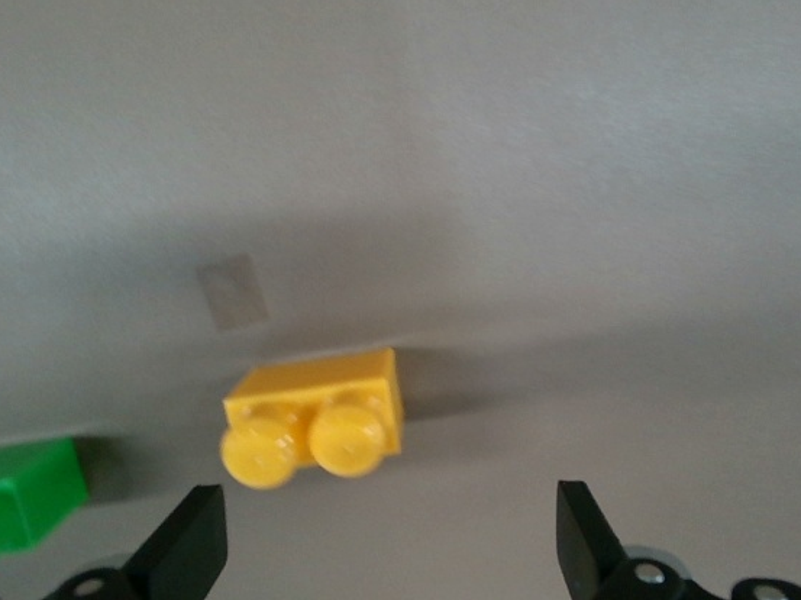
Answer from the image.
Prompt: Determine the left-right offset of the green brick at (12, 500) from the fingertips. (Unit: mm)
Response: left: 152 millimeters

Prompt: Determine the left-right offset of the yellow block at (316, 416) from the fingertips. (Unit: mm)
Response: left: 31 millimeters

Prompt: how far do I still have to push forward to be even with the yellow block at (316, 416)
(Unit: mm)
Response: around 43 millimeters

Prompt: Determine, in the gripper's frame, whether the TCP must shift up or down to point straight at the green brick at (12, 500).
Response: down

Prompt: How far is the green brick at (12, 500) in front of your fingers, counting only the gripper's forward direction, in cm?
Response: around 5.0 centimeters

